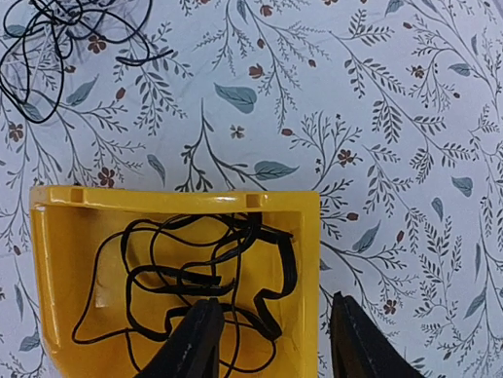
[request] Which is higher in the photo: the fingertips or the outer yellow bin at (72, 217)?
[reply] The outer yellow bin at (72, 217)
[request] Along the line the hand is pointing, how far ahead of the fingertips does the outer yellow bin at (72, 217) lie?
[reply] 3.7 in
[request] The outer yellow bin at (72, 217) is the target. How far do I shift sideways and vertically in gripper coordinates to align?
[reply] Left by 5.4 in / down by 1.7 in
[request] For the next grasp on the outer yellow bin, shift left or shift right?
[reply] Left
